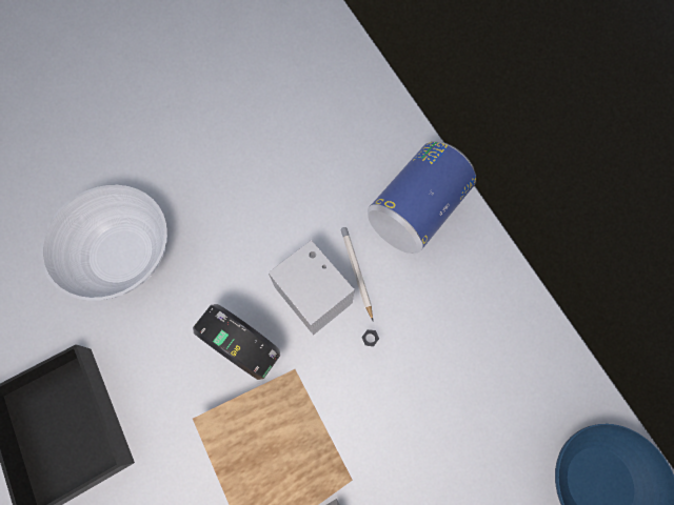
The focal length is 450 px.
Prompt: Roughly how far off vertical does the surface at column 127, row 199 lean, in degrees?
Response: Approximately 28 deg

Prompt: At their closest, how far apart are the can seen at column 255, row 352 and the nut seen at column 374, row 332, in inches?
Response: Approximately 4 inches

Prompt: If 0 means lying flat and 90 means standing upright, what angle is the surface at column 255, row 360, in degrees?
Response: Approximately 49 deg

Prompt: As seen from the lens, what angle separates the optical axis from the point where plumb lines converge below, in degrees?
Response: Approximately 20 deg

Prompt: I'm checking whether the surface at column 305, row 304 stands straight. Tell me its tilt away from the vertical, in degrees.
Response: Approximately 90 deg

